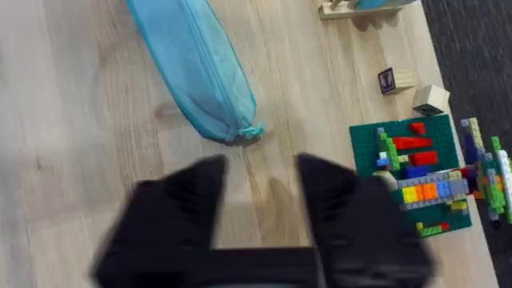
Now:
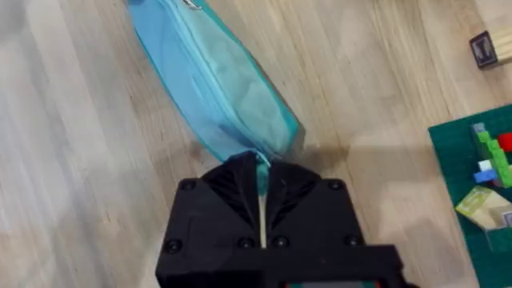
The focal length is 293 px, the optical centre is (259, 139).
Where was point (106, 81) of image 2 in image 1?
[73, 22]
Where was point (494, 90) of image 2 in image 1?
[388, 110]
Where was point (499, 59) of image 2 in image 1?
[396, 87]
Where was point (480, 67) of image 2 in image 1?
[382, 92]
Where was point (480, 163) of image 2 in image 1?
[380, 153]
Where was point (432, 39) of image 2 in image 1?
[357, 66]
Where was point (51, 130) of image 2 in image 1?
out of view
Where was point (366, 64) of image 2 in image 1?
[314, 71]
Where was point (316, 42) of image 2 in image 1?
[281, 46]
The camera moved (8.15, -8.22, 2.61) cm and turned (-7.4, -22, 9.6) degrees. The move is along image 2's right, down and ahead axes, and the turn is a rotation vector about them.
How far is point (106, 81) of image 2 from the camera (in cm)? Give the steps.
In image 1: (73, 22)
Lens distortion: small
Corrected for the turn = (73, 22) rotated by (7.4, 22, -9.6) degrees = (183, 19)
Parallax in x = 183 - 106 = 77 px
Pixels from centre = 183 - 259 = -76 px
Depth = (focal length · move right - pixels from centre · move ahead) / parallax = (293 · 8.15 - (-76) · 2.61) / 77 = (2387.95 - (-198.36)) / 77 = 2586.31 / 77 = 33.6 cm
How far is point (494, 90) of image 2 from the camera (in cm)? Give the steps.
In image 1: (388, 110)
Lens distortion: small
Corrected for the turn = (388, 110) rotated by (7.4, 22, -9.6) degrees = (553, 15)
Parallax in y = 15 - 90 = -75 px
Pixels from centre = 15 - 139 = -124 px
Depth = (focal length · move down - pixels from centre · move ahead) / parallax = (293 · (-8.22) - (-124) · 2.61) / (-75) = (-2408.46 - (-323.64)) / (-75) = -2084.82 / (-75) = 27.8 cm
